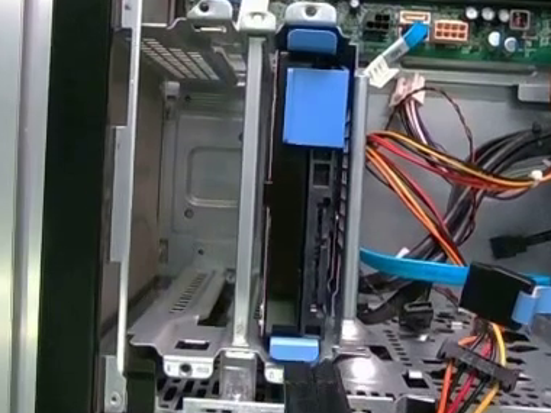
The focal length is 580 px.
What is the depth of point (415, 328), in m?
0.294
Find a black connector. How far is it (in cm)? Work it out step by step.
Position in the image: (486, 368)
Edge pixels: (441, 347), (515, 383)
Apparent size = √((515 - 441)² + (383 - 347)²) = 82 px
Actual size ≈ 2.4 cm
Depth = focal length × actual size / apparent size = 580 × 2.4 / 82 = 17.0 cm
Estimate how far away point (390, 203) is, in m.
0.347
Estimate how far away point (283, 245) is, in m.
0.199
